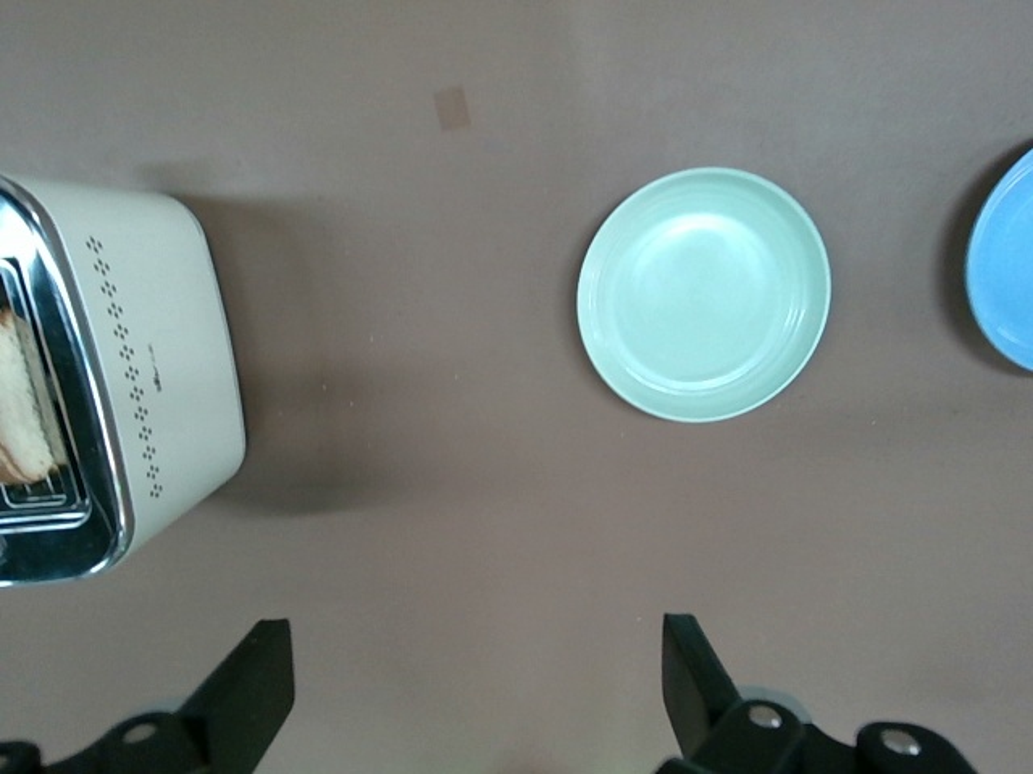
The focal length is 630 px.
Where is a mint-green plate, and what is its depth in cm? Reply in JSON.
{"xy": [704, 289], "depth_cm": 50.8}
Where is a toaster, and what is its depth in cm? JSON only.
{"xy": [108, 282], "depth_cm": 37.8}
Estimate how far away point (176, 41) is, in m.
0.478
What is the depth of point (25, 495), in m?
0.377
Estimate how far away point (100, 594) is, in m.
0.595
